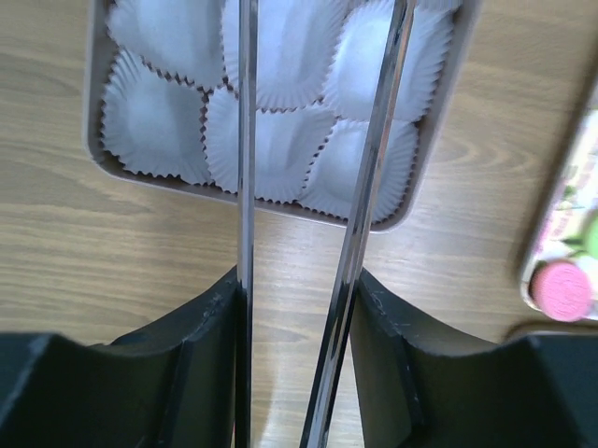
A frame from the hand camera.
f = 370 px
Query: Would tapping the pink cookie from the left move it closer to the middle of the image?
Result: No
Query: Suppose the pink cookie gets flicked horizontally so it crosses the whole picture before leaving. Does it go left or right?
Result: Left
Query: To spot the tray at pixel (100, 46) near the beginning of an edge-to-edge sweep of the photo, should the sweep begin at the right or left edge?
Result: Left
